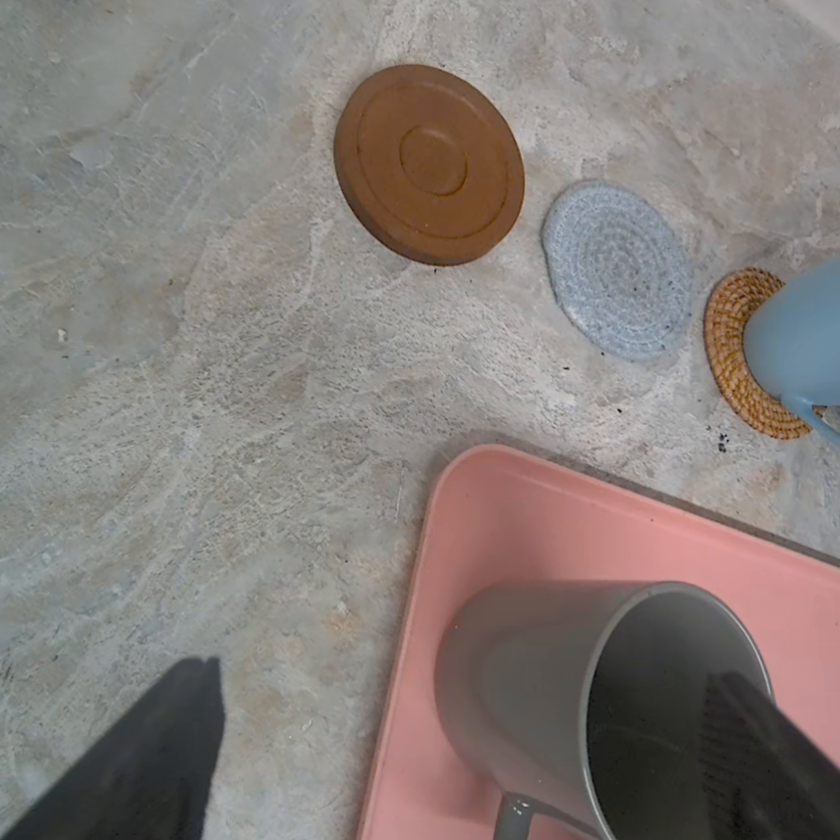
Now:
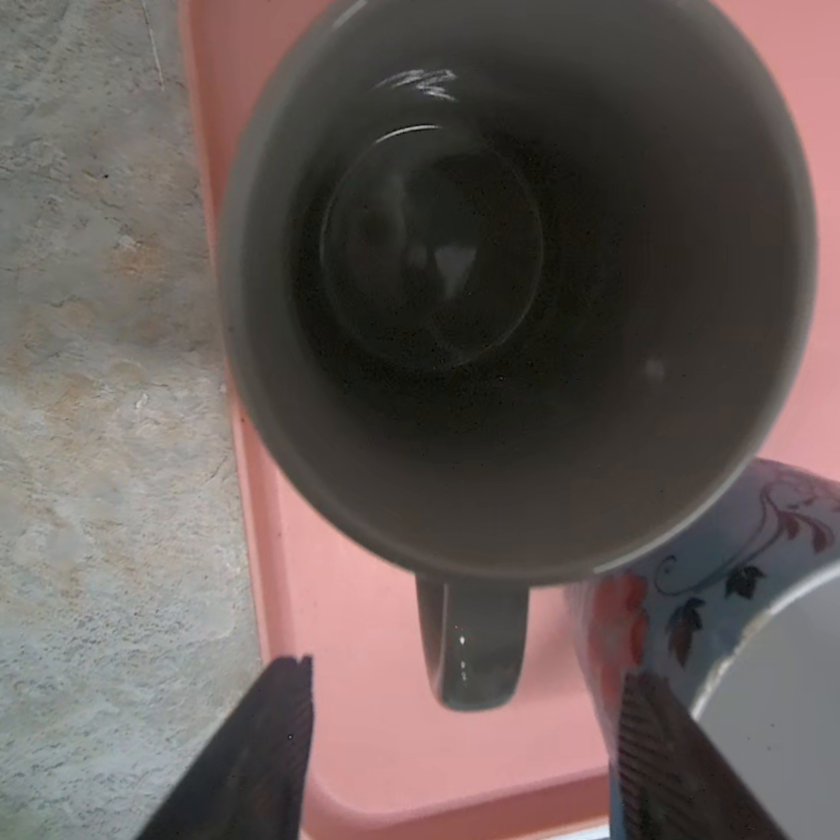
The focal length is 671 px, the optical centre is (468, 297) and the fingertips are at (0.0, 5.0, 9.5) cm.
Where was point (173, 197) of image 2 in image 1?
[377, 588]
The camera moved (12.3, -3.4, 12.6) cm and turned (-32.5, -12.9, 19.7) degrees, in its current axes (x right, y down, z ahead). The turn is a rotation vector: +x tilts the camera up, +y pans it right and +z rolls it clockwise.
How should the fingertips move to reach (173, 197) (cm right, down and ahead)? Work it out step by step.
Match in image 1: (377, 588)
Lens distortion: small
With the camera's turn undone = (377, 588) rotated by (32.5, 12.9, -19.7) degrees = (564, 183)
Parallax in x = 564 - 173 = 391 px
Pixels from centre = 564 - 468 = 96 px
Depth = (focal length * move right - pixels from centre * move ahead) / parallax = (671 * 12.3 - 96 * 12.6) / 391 = (8253.3 - 1209.6) / 391 = 7043.7 / 391 = 18.0 cm
Right of the camera ~ -7.9 cm
Down from the camera ~ -2.5 cm
Offset = (right, down, depth) - fingertips = (-7.9, -2.5, 18.0) - (0.0, 5.0, 9.5) = (-7.9, -7.5, 8.5) cm
Would closing now pinch that exact spot? no
